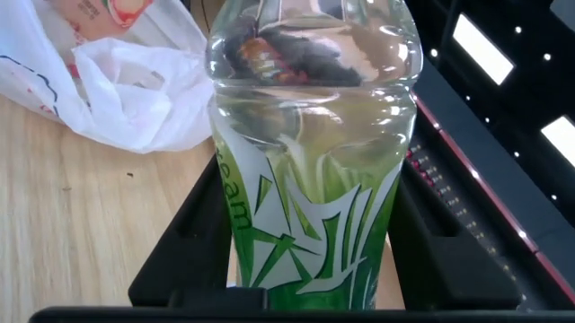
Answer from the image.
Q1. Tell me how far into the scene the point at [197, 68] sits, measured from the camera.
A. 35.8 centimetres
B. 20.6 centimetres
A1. A. 35.8 centimetres

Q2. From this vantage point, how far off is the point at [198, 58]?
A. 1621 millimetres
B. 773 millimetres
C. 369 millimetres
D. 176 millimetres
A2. C. 369 millimetres

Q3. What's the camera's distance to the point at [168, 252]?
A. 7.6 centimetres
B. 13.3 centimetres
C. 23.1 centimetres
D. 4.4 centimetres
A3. A. 7.6 centimetres

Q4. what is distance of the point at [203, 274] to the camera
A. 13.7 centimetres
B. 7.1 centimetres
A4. B. 7.1 centimetres

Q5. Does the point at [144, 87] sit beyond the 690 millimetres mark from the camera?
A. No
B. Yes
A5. A. No

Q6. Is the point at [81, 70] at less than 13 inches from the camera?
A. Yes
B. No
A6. A. Yes

